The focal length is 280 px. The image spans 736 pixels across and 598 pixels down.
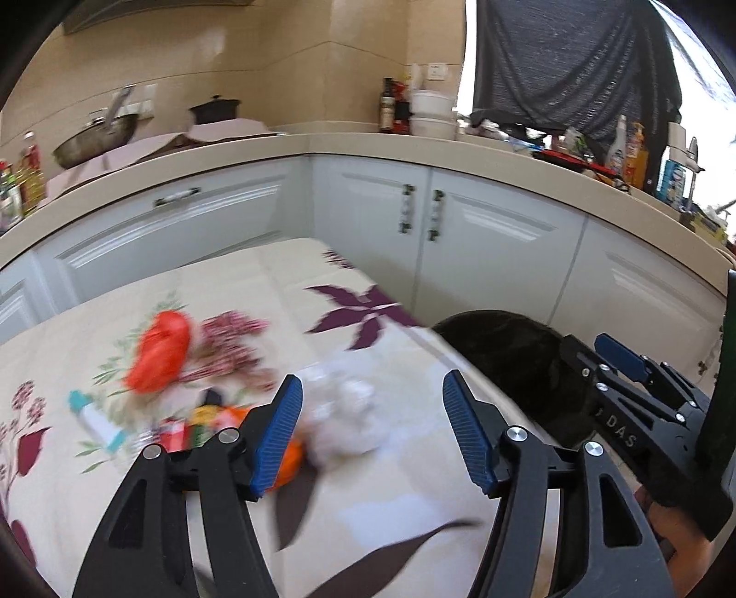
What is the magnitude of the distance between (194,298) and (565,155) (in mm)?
910

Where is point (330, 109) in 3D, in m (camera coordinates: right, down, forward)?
(-0.139, -0.673, 0.773)

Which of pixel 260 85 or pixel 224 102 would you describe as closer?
pixel 224 102

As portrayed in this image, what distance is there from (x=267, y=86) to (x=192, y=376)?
1233 millimetres

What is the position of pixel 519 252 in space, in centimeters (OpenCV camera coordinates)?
(29.7, -11.4, 50.6)

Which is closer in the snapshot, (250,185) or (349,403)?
(349,403)

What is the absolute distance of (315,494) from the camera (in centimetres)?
14.0

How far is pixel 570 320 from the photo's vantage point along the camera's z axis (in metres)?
0.481

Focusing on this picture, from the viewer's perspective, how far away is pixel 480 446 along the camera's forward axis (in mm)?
76

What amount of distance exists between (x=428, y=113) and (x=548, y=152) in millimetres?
451

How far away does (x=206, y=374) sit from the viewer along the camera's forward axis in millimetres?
208

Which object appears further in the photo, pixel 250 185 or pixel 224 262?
pixel 250 185

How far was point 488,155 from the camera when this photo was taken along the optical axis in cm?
43.3

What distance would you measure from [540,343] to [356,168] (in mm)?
590

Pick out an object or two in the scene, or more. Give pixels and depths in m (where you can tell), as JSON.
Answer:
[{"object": "counter", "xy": [295, 144], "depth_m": 0.673}, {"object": "smaller orange wad", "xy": [288, 465]}, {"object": "crumpled white tissue", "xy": [350, 414], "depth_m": 0.159}, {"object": "large orange-red wad", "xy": [161, 352], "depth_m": 0.164}]

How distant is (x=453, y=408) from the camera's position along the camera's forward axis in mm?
106

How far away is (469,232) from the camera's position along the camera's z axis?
1.838 ft

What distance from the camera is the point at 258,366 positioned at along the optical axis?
22.0 centimetres
